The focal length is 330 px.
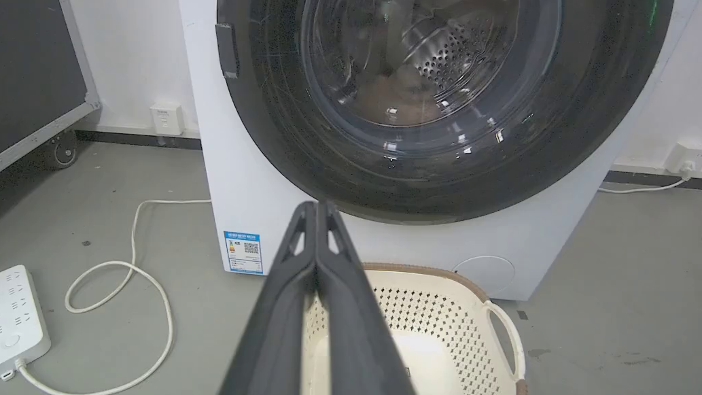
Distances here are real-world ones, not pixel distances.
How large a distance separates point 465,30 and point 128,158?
110.9cm

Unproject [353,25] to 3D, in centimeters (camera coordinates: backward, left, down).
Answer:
(-43.4, -0.3, -22.7)

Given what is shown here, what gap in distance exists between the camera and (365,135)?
20.09 inches

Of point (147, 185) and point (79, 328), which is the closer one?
point (79, 328)

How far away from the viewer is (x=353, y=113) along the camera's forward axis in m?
0.499

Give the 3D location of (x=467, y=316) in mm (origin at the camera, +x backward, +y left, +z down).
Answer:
(-554, -187, 192)

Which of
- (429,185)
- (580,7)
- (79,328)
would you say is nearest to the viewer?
(580,7)

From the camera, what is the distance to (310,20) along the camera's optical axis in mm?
411

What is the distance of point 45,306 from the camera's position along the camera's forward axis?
23.49 inches

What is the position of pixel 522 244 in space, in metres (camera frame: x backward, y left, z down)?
(-0.595, -0.295, 0.081)

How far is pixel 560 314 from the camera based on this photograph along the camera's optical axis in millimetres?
707

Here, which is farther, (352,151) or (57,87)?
(57,87)

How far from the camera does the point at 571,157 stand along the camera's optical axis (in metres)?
0.435

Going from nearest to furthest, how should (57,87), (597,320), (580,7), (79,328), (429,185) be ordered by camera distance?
(580,7)
(429,185)
(79,328)
(597,320)
(57,87)

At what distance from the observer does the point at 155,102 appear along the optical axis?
104.7 cm

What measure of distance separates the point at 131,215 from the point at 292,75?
26.71 inches

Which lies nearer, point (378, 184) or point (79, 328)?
point (378, 184)

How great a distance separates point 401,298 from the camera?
0.592m

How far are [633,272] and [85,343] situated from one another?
3.859ft

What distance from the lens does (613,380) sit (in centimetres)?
60.1

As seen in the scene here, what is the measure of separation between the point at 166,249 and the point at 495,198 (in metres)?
0.696

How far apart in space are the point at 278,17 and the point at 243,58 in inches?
2.57

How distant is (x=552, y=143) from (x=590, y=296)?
0.505 m
